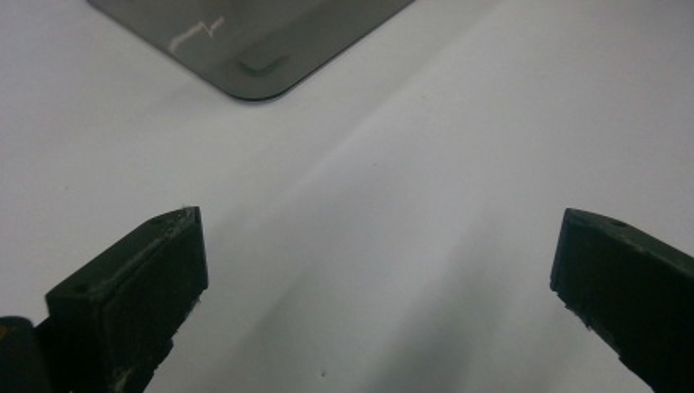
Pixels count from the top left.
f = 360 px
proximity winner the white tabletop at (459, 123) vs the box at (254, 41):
the white tabletop
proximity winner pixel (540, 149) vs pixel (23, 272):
pixel (23, 272)
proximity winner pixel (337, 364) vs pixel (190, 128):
pixel (337, 364)
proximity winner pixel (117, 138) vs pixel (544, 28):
pixel (117, 138)
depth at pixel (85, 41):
19.6 cm
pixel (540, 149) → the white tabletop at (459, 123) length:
3.9 cm
